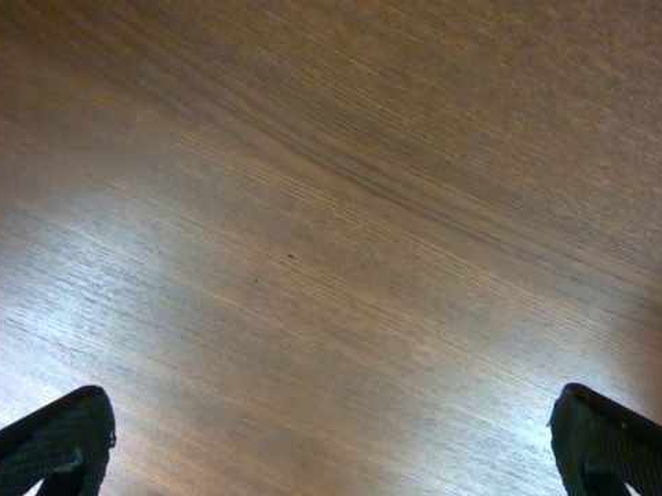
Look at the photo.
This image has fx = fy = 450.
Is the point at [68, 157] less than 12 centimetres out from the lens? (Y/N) N
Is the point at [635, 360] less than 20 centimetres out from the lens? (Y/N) N
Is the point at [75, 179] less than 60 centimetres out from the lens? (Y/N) Y
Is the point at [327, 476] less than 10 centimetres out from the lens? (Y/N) N
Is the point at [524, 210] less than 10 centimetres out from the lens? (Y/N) N
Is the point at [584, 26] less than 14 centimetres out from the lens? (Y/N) N
